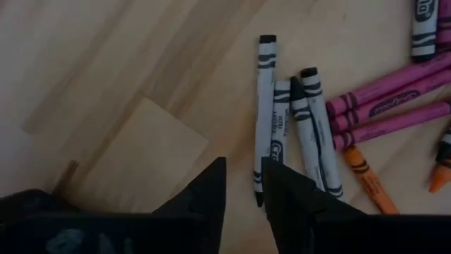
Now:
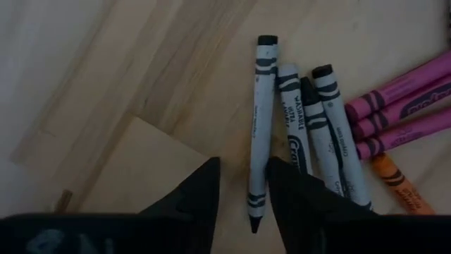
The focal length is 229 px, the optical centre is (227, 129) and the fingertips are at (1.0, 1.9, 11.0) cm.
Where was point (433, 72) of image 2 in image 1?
[396, 81]
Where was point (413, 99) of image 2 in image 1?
[379, 101]
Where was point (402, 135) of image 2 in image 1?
[370, 132]
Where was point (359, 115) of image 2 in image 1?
[336, 111]
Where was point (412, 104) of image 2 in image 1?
[378, 106]
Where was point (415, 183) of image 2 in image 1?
[377, 172]
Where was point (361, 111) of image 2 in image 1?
[338, 109]
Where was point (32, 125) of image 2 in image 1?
[45, 99]
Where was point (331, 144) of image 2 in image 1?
[313, 134]
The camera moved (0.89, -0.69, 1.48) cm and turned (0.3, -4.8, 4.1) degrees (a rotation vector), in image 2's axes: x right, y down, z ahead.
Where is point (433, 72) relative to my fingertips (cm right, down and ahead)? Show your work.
Same point in image 1: (396, 81)
Lens distortion: small, but the parallax is too slight for a reliable depth
Depth by eye ≈ 9.4 cm
Right of the camera = (x − centre x) × depth / focal length = (433 − 227) × 9.4 / 229 = 8.5 cm
Down from the camera = (y − centre y) × depth / focal length = (72 − 129) × 9.4 / 229 = -2.3 cm
Offset = (right, down, depth) − fingertips = (8.5, -2.3, 9.4) − (1.0, 1.9, 11.0) = (7.5, -4.2, -1.6) cm
If I closed now, would that point be between the fingertips? no
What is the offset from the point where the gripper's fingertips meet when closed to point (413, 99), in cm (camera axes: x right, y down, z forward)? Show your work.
Same point in image 1: (379, 101)
Lens distortion: small, but the parallax is too slight for a reliable depth
Depth by eye ≈ 9.6 cm
Right of the camera = (x − centre x) × depth / focal length = (413 − 227) × 9.6 / 229 = 7.8 cm
Down from the camera = (y − centre y) × depth / focal length = (99 − 129) × 9.6 / 229 = -1.3 cm
Offset = (right, down, depth) − fingertips = (7.8, -1.3, 9.6) − (1.0, 1.9, 11.0) = (6.8, -3.2, -1.4) cm
If I closed now, would that point be between the fingertips? no
